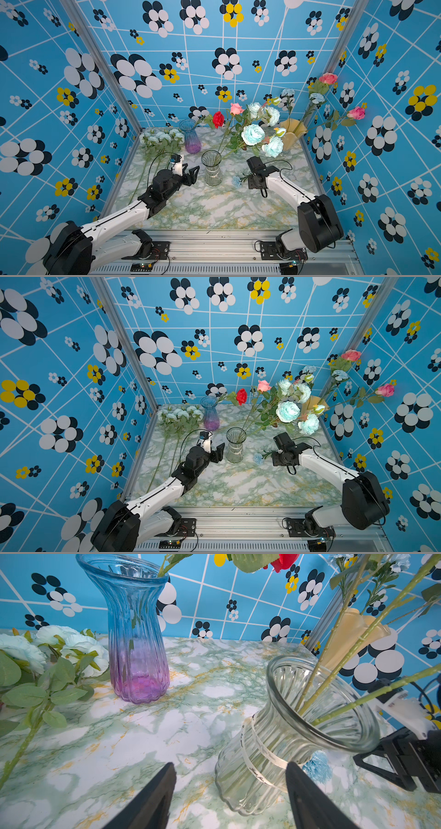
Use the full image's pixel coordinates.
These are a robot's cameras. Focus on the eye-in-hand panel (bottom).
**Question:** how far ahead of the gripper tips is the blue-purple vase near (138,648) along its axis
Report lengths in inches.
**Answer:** 7.5

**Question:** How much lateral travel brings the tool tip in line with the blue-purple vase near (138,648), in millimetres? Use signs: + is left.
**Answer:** +149

